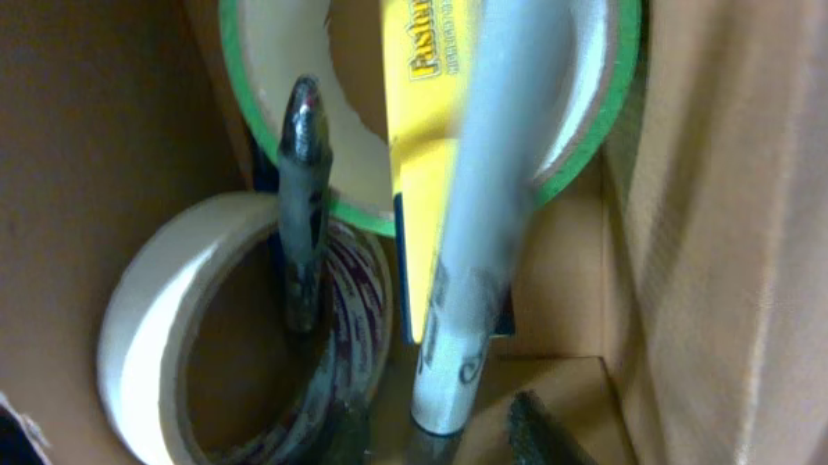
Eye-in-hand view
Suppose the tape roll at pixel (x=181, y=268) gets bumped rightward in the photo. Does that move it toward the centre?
yes

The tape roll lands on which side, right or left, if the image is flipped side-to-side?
right

